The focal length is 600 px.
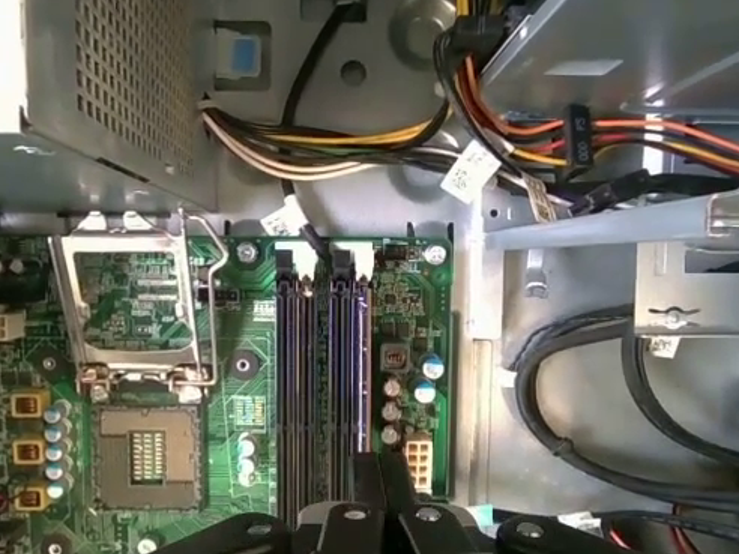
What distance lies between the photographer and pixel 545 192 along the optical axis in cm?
21.5

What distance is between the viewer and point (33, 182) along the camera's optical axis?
0.136 m

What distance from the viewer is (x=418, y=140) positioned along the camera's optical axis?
226 mm

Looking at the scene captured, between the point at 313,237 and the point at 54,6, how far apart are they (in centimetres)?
13.6

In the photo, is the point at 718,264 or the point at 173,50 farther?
the point at 718,264

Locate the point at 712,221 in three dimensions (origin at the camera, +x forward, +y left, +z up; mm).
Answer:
(100, -56, 9)

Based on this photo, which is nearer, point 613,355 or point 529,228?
point 529,228

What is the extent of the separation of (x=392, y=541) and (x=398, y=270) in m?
0.126

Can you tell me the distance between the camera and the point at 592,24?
0.144 metres

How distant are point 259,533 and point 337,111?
17.3 centimetres

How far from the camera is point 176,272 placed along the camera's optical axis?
0.671 ft

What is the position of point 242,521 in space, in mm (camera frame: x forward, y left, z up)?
(109, 24, -47)

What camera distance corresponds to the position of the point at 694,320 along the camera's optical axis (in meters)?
0.196

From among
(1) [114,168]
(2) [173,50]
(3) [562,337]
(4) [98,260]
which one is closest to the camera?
(1) [114,168]

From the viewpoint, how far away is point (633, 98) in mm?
208

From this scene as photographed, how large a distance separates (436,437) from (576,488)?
0.070 meters

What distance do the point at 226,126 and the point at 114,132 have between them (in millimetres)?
96

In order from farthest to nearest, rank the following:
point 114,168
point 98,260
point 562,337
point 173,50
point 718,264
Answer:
point 562,337
point 98,260
point 718,264
point 173,50
point 114,168

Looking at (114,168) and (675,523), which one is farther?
(675,523)

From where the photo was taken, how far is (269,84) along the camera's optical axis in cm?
23.4

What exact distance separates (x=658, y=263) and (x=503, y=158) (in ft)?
0.196

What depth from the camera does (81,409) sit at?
8.74 inches

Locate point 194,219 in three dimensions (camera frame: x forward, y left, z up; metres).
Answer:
(0.200, 0.059, 0.019)
